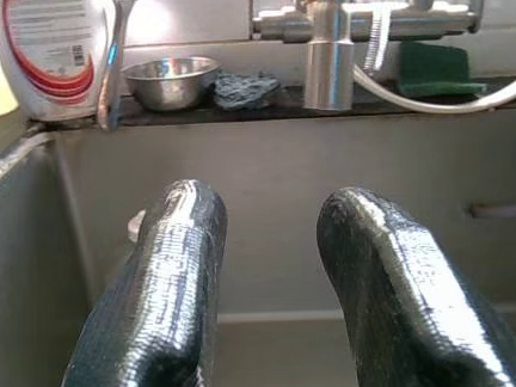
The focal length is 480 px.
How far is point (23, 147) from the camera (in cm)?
37.6
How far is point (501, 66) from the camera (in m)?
0.451
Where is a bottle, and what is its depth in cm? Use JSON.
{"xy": [45, 14], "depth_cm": 38.0}
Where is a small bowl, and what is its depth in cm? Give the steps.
Position in the image: (171, 84)
Endpoints: (130, 89), (215, 79)
Span in pixels = sqrt((215 - 130)^2 + (89 - 79)^2) = 86 px
Real span: about 7.4 cm
Depth = focal length * real span / span in pixels = 480 * 7.4 / 86 = 41.3 cm
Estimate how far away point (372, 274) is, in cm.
7.2
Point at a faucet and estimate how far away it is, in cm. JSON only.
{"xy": [327, 23], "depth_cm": 22.6}
